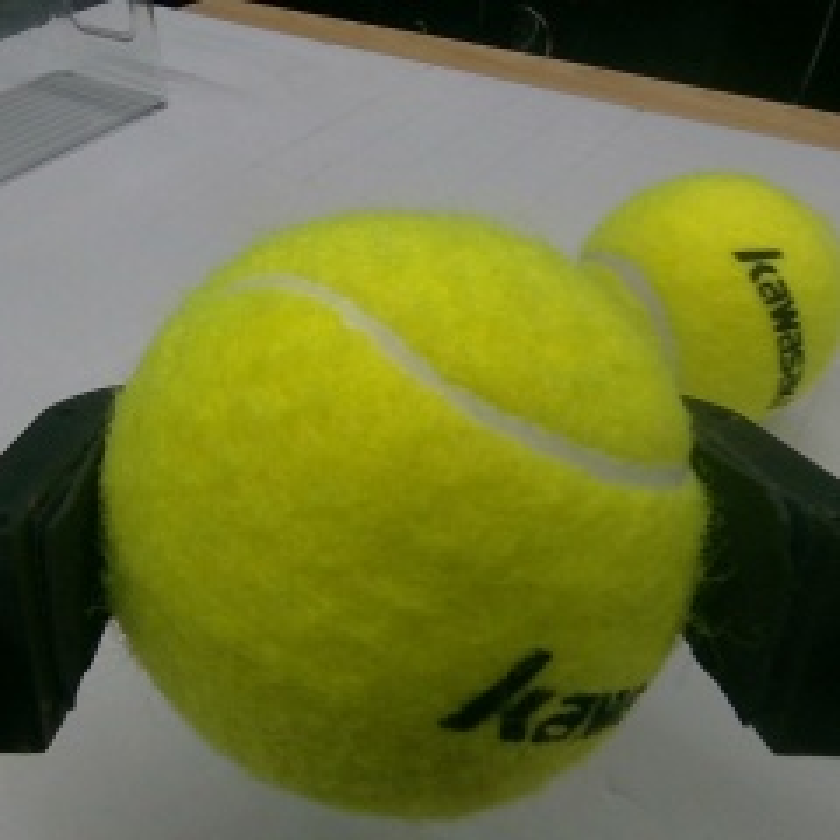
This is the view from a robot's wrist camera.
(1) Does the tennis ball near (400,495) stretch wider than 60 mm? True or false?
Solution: False.
